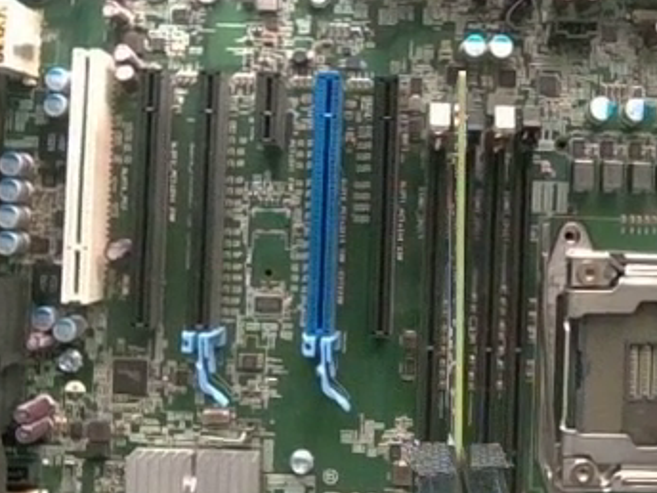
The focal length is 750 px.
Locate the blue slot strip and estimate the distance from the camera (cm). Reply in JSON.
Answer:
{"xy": [321, 205], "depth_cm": 26.0}

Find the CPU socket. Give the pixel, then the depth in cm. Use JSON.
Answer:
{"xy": [648, 369], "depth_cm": 25.8}

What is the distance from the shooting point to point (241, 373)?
0.275 m

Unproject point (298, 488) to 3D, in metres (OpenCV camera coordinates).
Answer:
(-0.010, 0.084, 0.274)

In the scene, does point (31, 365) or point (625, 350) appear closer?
point (625, 350)

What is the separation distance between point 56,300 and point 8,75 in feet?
0.262

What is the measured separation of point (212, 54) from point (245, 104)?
0.021 m

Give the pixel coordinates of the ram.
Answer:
(461, 262)

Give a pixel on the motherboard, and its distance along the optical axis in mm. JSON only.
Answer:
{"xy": [270, 283], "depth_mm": 272}

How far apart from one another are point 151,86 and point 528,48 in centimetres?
13.3

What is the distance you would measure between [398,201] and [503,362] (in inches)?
2.65

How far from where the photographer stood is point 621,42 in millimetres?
256

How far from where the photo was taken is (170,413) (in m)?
0.278

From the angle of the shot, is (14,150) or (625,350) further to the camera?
(14,150)

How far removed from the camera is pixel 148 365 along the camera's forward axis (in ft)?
0.911

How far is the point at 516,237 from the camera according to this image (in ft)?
0.855

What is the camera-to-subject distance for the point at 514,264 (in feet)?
0.856

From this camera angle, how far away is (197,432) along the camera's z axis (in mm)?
277

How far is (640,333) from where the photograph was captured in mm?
257

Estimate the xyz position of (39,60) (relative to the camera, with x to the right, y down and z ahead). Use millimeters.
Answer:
(-102, -67, 276)
